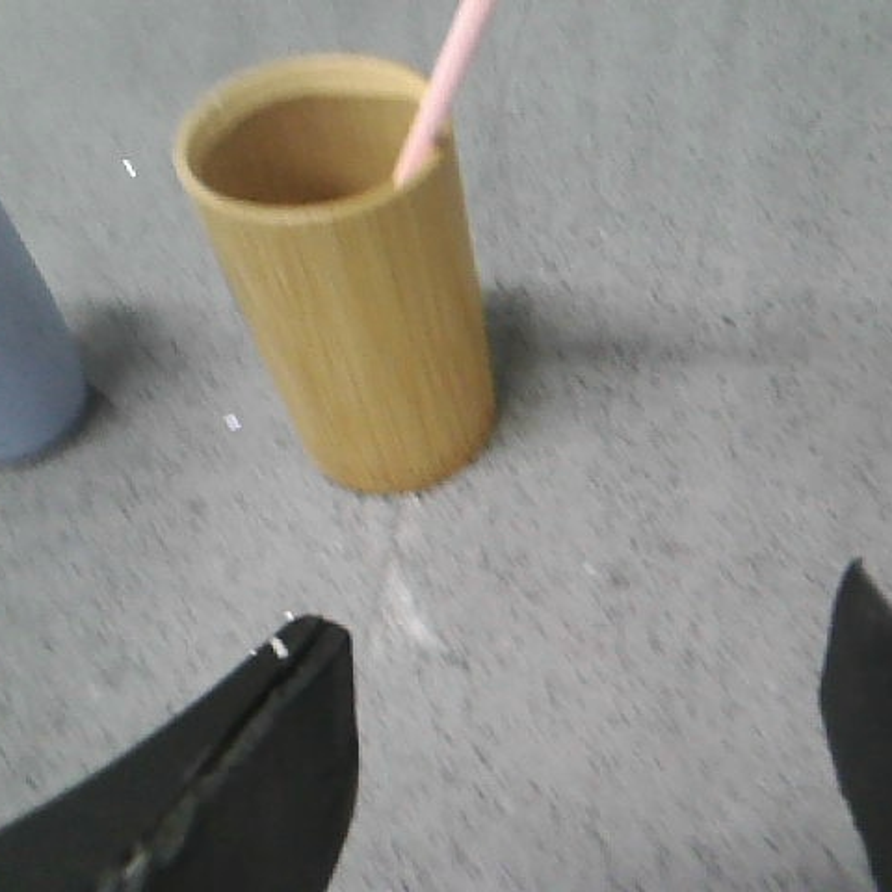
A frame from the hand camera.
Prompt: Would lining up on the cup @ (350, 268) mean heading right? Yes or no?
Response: No.

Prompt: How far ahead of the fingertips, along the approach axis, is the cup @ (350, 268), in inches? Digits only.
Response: 6.4

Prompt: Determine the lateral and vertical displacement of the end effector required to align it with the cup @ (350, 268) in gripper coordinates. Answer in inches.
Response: left 2.6, up 0.8

